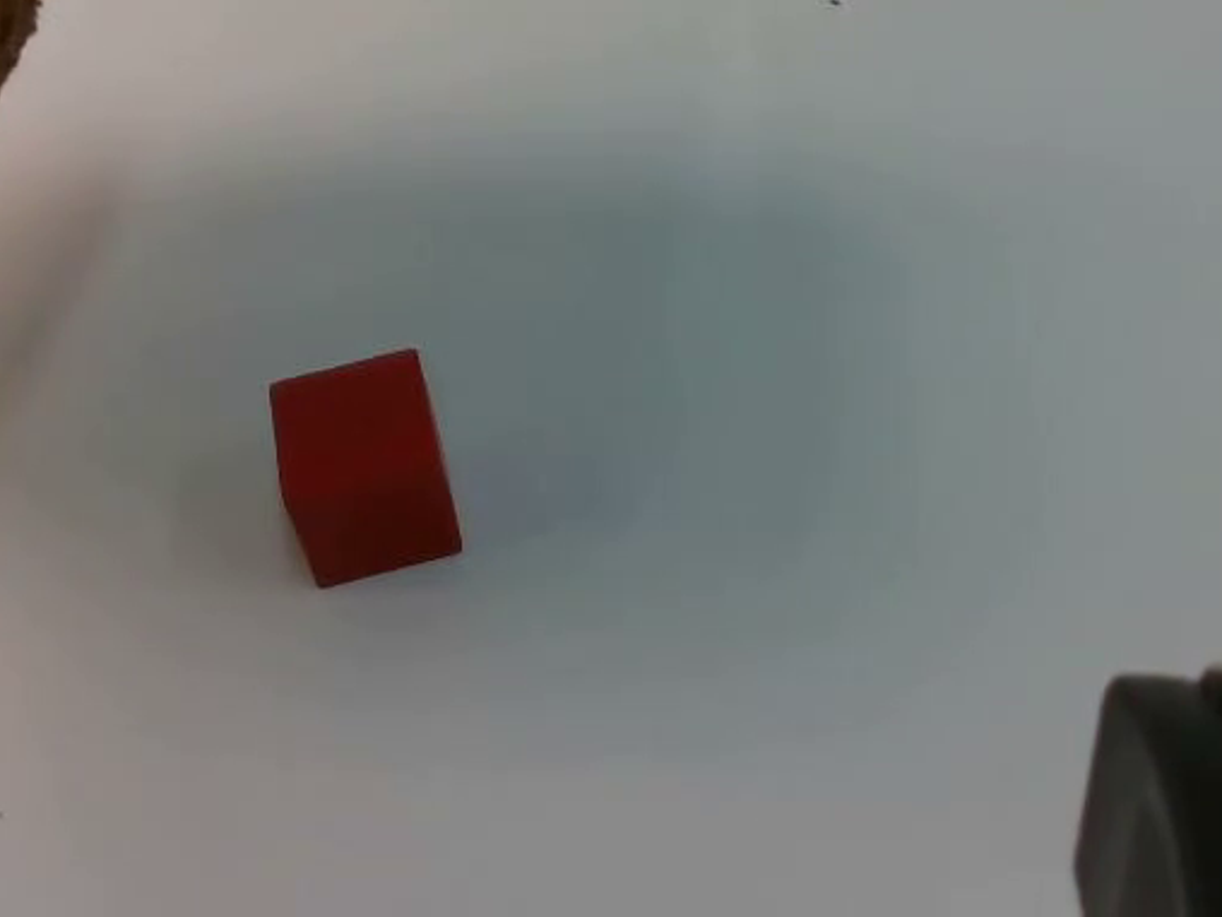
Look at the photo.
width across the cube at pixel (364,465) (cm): 4.9
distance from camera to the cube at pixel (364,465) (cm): 44.5
